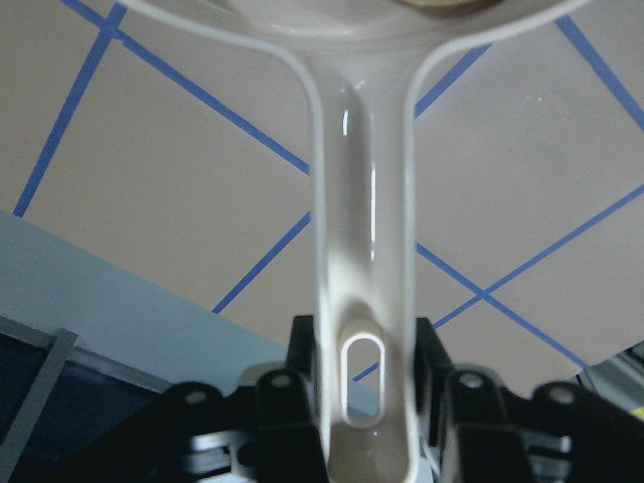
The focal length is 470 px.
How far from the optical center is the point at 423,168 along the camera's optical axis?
0.434m

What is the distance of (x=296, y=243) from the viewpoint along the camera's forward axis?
480mm

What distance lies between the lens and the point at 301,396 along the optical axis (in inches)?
3.91

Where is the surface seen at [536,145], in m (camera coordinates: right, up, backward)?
(0.190, 0.086, -0.421)

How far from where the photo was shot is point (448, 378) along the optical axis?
0.109m

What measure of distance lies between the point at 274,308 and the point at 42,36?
0.335 m

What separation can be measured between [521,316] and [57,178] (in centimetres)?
51.4

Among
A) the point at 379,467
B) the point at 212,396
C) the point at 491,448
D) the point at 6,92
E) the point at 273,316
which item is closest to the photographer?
the point at 491,448

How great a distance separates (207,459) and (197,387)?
0.015m

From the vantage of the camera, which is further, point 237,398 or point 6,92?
point 6,92

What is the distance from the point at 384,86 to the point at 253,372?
0.095 m

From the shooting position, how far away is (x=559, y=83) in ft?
1.277

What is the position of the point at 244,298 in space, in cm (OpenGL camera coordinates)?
(-9.3, -6.5, -52.4)

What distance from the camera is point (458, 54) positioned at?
0.378m

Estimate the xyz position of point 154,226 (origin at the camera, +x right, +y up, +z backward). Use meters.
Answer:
(-0.174, 0.014, -0.471)

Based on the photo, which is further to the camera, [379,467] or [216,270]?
[216,270]

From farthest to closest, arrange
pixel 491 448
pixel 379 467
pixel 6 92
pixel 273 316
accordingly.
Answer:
pixel 273 316 > pixel 6 92 > pixel 379 467 > pixel 491 448

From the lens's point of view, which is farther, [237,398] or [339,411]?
[339,411]

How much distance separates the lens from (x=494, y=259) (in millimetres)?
494

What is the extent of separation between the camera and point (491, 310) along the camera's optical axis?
21.11 inches

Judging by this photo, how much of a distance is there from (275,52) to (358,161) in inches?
1.68

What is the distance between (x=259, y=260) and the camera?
49.3 centimetres

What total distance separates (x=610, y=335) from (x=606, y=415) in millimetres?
548
